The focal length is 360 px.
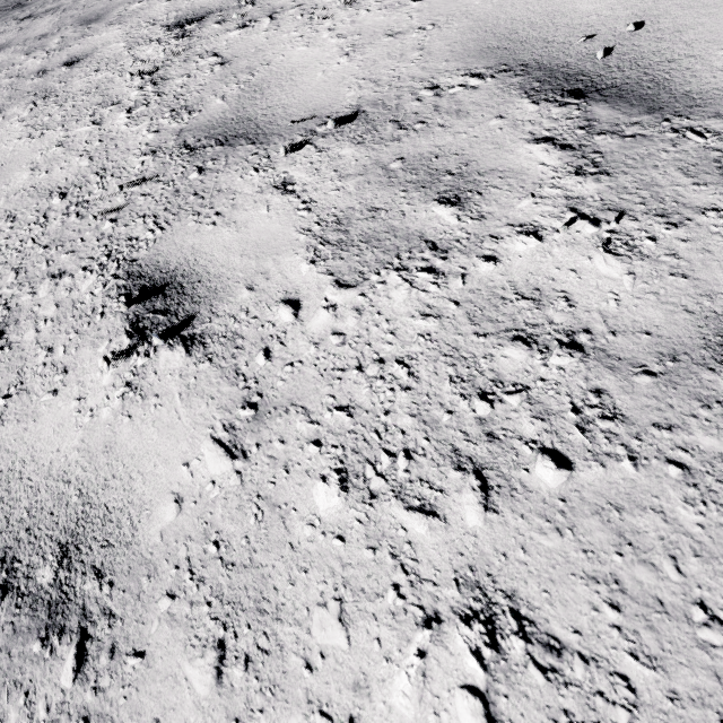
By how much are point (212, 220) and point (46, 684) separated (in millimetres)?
1655

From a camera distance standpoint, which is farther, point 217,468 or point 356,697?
point 217,468

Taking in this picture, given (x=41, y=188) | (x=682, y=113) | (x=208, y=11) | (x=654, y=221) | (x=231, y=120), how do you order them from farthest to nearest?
(x=208, y=11), (x=41, y=188), (x=231, y=120), (x=682, y=113), (x=654, y=221)

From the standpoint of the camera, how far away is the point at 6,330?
1643mm

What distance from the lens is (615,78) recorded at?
1.43 meters

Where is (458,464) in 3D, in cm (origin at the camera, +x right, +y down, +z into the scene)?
(24, 26, 91)

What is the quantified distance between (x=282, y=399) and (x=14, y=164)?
3105 millimetres

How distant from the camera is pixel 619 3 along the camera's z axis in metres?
1.67

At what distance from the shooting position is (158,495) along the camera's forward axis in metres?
1.07

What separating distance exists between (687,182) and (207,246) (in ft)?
5.79

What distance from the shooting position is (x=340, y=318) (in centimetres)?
123

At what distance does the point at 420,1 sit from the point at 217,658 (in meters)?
3.20

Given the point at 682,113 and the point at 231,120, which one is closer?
the point at 682,113

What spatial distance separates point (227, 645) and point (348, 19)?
3.21m

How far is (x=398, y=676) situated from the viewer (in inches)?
29.2

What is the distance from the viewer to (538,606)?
745mm

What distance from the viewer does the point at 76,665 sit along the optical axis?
89cm

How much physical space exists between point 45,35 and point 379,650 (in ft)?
23.7

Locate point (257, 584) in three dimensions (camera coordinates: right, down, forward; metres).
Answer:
(-0.26, 0.55, 0.89)

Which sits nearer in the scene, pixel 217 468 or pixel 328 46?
pixel 217 468

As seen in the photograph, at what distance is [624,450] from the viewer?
0.84 meters

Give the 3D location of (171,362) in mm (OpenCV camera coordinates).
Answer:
(-692, 2, 1313)

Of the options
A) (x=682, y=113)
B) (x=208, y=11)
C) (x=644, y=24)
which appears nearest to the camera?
(x=682, y=113)
